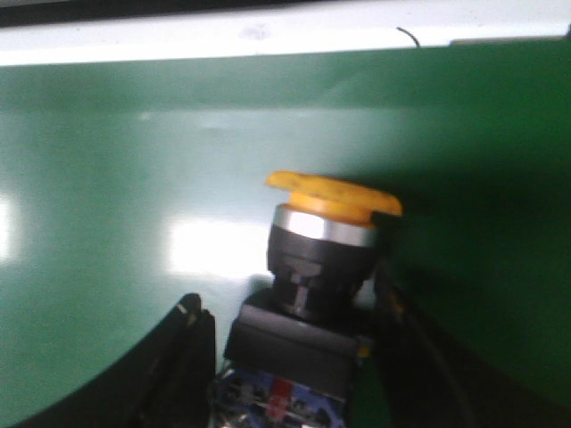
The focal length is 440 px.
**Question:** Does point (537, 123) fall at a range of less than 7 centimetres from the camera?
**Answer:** No.

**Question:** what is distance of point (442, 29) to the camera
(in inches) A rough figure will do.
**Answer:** Looks like 6 inches.

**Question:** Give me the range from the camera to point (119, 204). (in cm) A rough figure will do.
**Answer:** 15 centimetres or so.

